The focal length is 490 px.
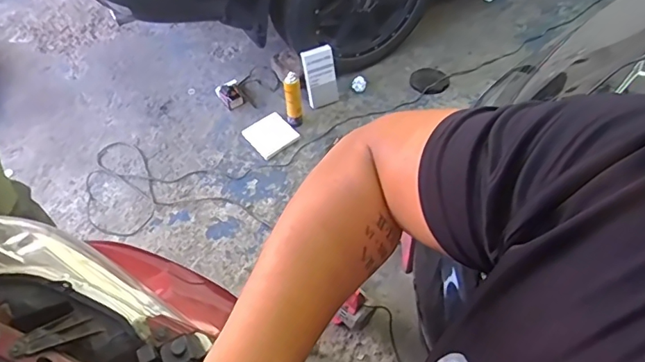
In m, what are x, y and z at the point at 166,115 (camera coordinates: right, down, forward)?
(-0.733, -0.308, 2.272)

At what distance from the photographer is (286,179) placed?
2016 mm

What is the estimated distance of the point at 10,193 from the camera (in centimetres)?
136.1

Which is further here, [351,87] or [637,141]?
[351,87]

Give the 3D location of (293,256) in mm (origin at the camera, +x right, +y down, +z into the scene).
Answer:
(-22, 57, 370)

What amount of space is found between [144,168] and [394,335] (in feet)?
4.033

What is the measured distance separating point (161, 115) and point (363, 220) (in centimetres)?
206.7

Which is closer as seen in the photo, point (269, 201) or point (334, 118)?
point (269, 201)

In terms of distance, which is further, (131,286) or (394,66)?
(394,66)

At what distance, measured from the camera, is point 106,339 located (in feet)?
2.474

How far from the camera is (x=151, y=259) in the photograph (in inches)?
39.07

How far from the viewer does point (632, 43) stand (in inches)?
31.82

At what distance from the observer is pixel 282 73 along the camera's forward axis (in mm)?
2266

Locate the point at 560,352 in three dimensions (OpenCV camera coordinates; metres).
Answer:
(0.108, 0.078, 0.226)

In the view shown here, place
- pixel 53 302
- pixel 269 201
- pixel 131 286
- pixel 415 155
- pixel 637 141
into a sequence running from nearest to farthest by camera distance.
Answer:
1. pixel 637 141
2. pixel 415 155
3. pixel 53 302
4. pixel 131 286
5. pixel 269 201

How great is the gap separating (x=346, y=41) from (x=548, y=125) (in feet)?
6.646

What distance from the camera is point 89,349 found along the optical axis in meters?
0.752

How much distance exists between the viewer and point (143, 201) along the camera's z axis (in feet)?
6.545

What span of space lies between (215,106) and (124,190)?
0.546m

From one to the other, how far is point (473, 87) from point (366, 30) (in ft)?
1.813

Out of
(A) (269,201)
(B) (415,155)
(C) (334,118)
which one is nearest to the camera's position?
(B) (415,155)

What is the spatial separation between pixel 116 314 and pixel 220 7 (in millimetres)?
1379

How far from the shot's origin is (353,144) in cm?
40.8
